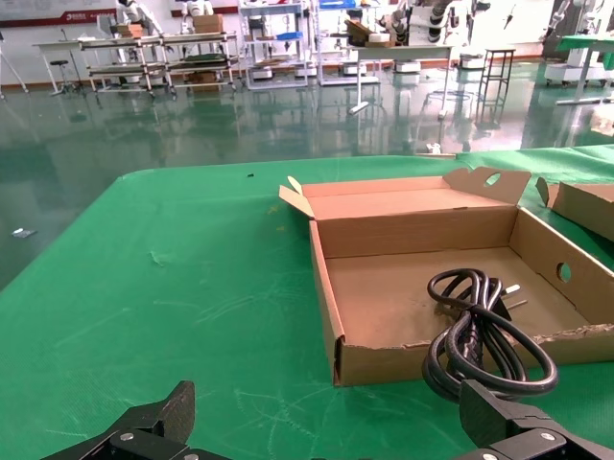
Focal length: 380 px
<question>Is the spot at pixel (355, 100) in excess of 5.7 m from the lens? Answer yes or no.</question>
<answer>no</answer>
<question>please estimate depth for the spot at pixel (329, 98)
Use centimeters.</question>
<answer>415.9 cm</answer>
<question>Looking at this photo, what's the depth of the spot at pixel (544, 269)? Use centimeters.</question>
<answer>39.8 cm</answer>
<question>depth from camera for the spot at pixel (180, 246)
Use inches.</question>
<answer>19.5 in</answer>
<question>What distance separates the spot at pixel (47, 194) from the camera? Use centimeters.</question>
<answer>237.3 cm</answer>
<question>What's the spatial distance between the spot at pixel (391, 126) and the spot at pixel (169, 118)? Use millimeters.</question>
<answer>2176 mm</answer>
